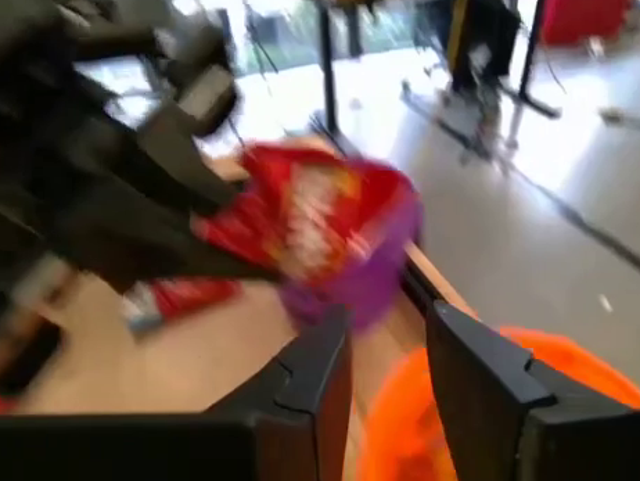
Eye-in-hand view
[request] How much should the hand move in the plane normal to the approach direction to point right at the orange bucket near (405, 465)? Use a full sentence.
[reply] It's 1.9 cm right and 16.0 cm down in the gripper's frame.
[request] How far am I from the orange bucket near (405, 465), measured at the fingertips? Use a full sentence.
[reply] The separation between the fingertips and the orange bucket near (405, 465) measures 19.3 cm.
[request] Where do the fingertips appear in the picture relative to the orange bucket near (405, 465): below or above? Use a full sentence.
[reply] In the picture, the fingertips are above the orange bucket near (405, 465).
